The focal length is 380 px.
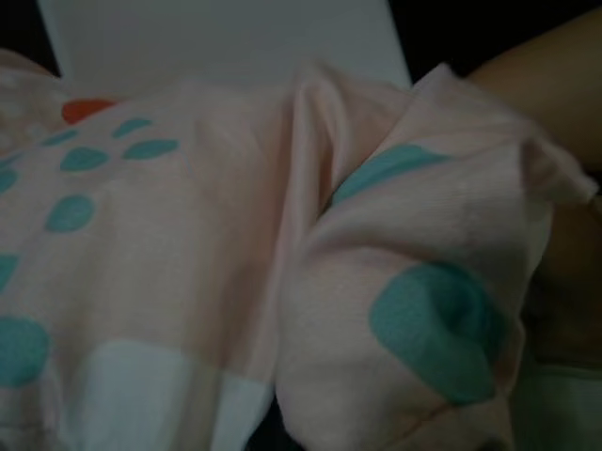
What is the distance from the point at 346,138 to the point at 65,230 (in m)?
0.063

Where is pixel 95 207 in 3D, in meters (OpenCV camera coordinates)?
(-0.041, -0.003, 0.075)

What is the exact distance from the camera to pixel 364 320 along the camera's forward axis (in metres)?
0.061

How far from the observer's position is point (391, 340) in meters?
0.060

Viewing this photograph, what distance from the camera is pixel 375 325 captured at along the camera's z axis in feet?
0.198

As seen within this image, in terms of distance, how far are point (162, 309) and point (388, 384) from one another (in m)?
0.041

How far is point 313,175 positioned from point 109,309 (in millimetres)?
48

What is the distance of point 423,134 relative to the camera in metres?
0.089

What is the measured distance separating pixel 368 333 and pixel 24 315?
59mm

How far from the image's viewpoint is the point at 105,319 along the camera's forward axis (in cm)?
6.8

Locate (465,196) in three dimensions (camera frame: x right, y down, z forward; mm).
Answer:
(27, -4, 63)

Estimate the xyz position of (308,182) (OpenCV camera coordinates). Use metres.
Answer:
(0.002, -0.008, 0.082)

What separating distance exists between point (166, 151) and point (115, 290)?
32 mm

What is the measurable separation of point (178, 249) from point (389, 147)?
0.051 metres

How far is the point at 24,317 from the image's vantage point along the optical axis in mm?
66

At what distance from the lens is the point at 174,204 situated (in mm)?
75

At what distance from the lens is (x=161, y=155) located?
3.27 inches

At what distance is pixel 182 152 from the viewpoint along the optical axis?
8.3 centimetres
